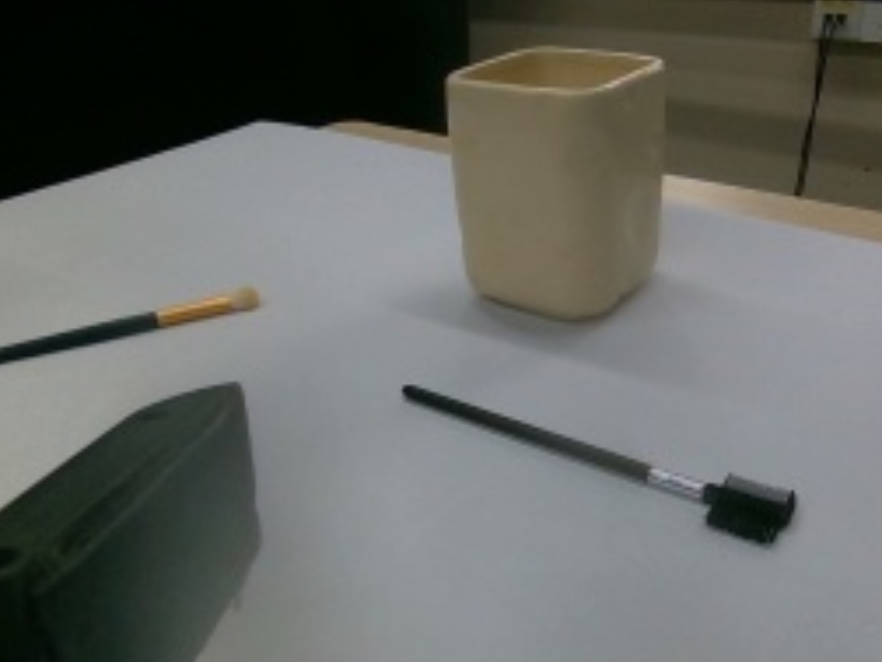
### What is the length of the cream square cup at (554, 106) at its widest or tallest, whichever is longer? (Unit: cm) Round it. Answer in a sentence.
From one end to the other, the cream square cup at (554, 106) is roughly 14 centimeters.

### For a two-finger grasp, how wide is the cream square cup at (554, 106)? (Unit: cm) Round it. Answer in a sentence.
The width across the cream square cup at (554, 106) works out to 10 centimeters.

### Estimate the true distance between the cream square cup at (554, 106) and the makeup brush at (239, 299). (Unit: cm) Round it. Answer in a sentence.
The direct distance between the cream square cup at (554, 106) and the makeup brush at (239, 299) works out to 20 centimeters.

